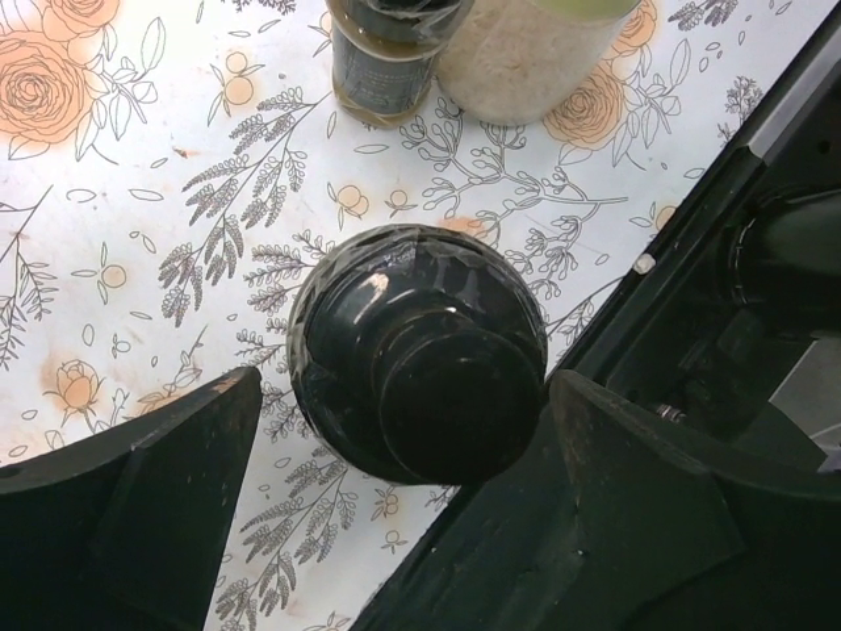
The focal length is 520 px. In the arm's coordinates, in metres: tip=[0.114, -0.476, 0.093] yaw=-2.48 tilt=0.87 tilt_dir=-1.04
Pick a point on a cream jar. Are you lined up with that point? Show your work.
Cream jar: at (523, 55)
Going straight down, the gripper lands at: (405, 382)
Gap right in the picture ≈ 0.039 m
Gap up in the picture ≈ 0.101 m
Picture right, in the arm's axes = (cos(yaw), sin(yaw)) = (cos(-2.48), sin(-2.48)) = (-0.789, -0.614)
Picture up, in the arm's axes = (-sin(yaw), cos(yaw)) = (0.614, -0.789)
Move = gap right * picture right + gap up * picture up = 0.039 * (-0.789, -0.614) + 0.101 * (0.614, -0.789) = (0.031, -0.104) m
New position = tip + move = (0.114, -0.476) + (0.031, -0.104) = (0.145, -0.580) m
Length of the move = sqrt(0.031^2 + (-0.104)^2) = 0.109 m
Lined up (within 0.02 m)? 0.109 >= 0.02, so no
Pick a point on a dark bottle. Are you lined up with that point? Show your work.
Dark bottle: at (385, 59)
Going straight down, the gripper lands at: (405, 382)
Gap right in the picture ≈ -0.007 m
Gap up in the picture ≈ 0.089 m
Picture right, in the arm's axes = (cos(yaw), sin(yaw)) = (cos(-2.48), sin(-2.48)) = (-0.789, -0.614)
Picture up, in the arm's axes = (-sin(yaw), cos(yaw)) = (0.614, -0.789)
Move = gap right * picture right + gap up * picture up = -0.007 * (-0.789, -0.614) + 0.089 * (0.614, -0.789) = (0.060, -0.066) m
New position = tip + move = (0.114, -0.476) + (0.060, -0.066) = (0.174, -0.542) m
Length of the move = sqrt(0.060^2 + (-0.066)^2) = 0.089 m
Lined up (within 0.02 m)? 0.089 >= 0.02, so no
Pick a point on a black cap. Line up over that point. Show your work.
Black cap: at (418, 345)
Going straight down, the gripper lands at: (405, 382)
Gap right in the picture ≈ -0.008 m (measured parallel to the ground, though from here the point appears right of the landing spot)
Gap up in the picture ≈ 0.015 m
Picture right, in the arm's axes = (cos(yaw), sin(yaw)) = (cos(-2.48), sin(-2.48)) = (-0.789, -0.614)
Picture up, in the arm's axes = (-sin(yaw), cos(yaw)) = (0.614, -0.789)
Move = gap right * picture right + gap up * picture up = -0.008 * (-0.789, -0.614) + 0.015 * (0.614, -0.789) = (0.016, -0.007) m
New position = tip + move = (0.114, -0.476) + (0.016, -0.007) = (0.130, -0.483) m
Length of the move = sqrt(0.016^2 + (-0.007)^2) = 0.017 m
Lined up before the move (within 0.02 m)? 0.017 < 0.02, so yes
